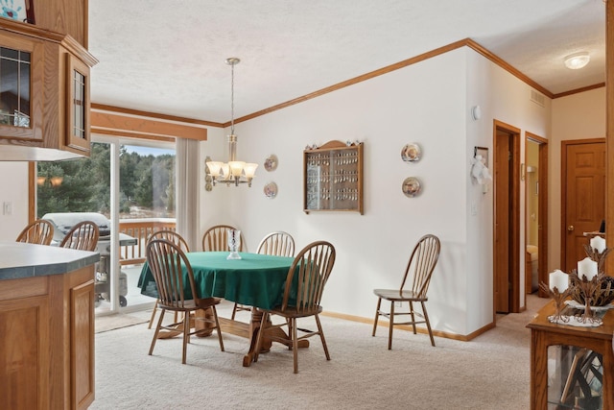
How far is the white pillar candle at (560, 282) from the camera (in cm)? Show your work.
Endpoints: (559, 269), (559, 293)
Physical span ≈ 11.2 cm
Apparent span = 293 - 269 = 24 px
Focal length ≈ 480 px
Depth = focal length · physical span / apparent span = 480 · 11.2 / 24 = 224.0 cm
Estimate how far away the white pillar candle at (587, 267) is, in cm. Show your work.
Endpoints: (588, 257), (588, 281)
Physical span ≈ 12.0 cm
Apparent span = 281 - 257 = 24 px
Depth = focal length · physical span / apparent span = 480 · 12.0 / 24 = 240.0 cm
